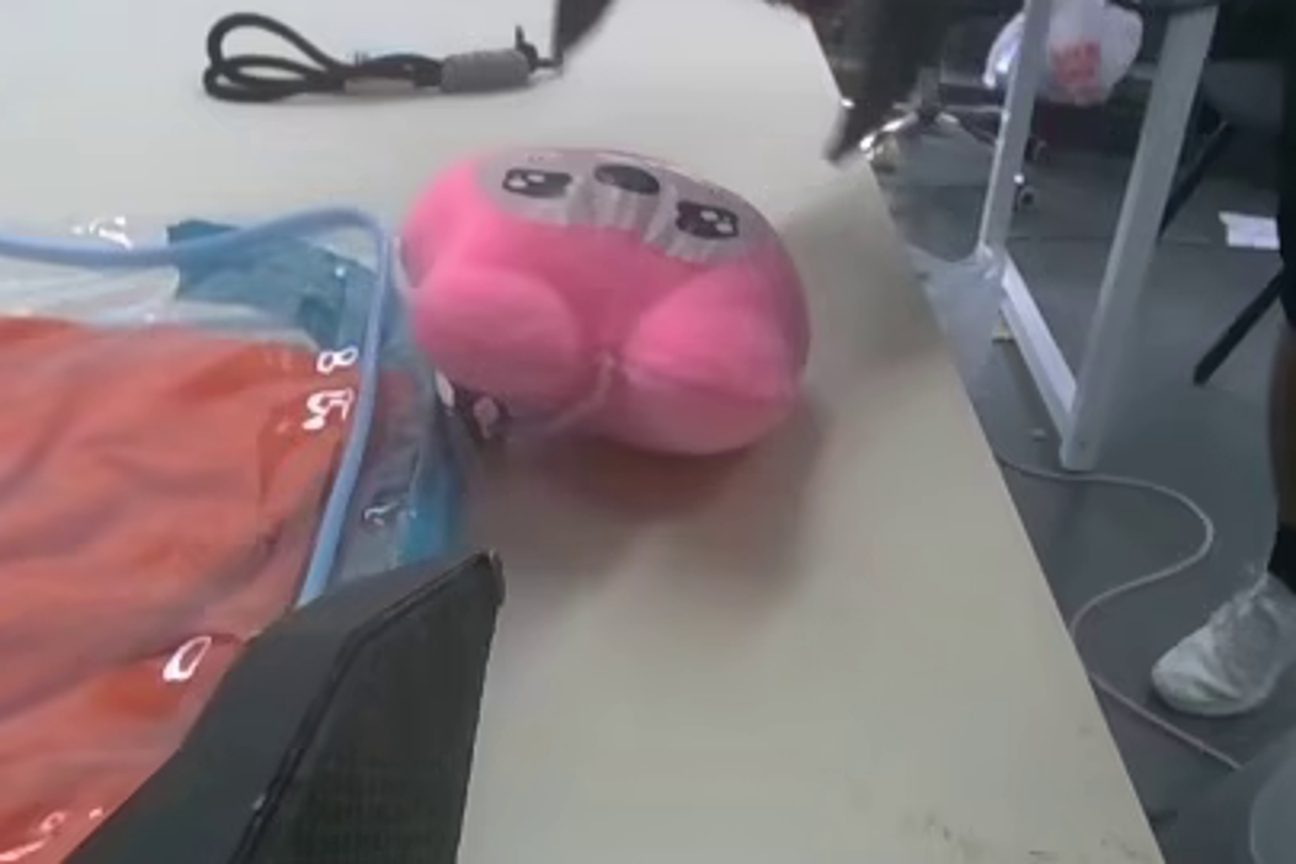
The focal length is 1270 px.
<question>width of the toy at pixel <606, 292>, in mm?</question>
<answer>Approximately 86 mm.</answer>
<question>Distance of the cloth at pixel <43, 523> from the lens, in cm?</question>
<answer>Approximately 23.2 cm.</answer>
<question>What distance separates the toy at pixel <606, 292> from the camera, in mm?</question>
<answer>Approximately 255 mm.</answer>
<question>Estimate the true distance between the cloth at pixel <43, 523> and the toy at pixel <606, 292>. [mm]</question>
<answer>Approximately 113 mm.</answer>
